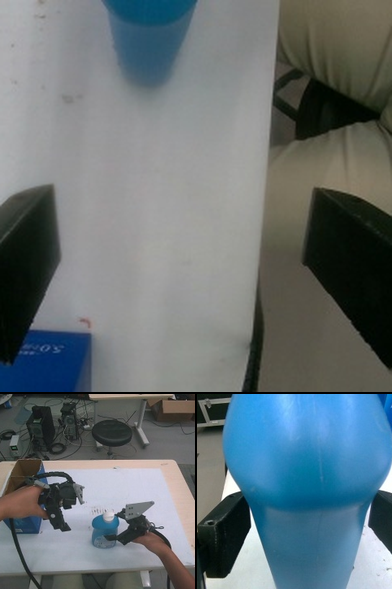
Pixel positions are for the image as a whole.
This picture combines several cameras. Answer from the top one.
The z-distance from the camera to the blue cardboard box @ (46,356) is 25.8 cm.
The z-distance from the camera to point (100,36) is 26.5 cm.
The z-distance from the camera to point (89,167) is 27.7 cm.
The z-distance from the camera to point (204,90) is 28.2 cm.
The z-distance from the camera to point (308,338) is 106.7 cm.
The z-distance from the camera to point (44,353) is 26.2 cm.
